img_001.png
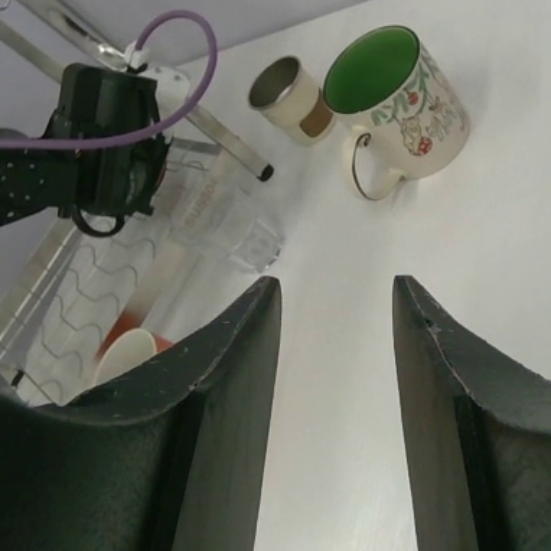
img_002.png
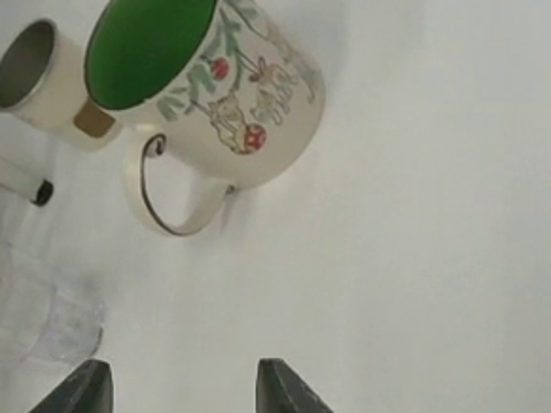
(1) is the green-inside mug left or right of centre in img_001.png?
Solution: Right.
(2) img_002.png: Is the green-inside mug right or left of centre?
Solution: Left.
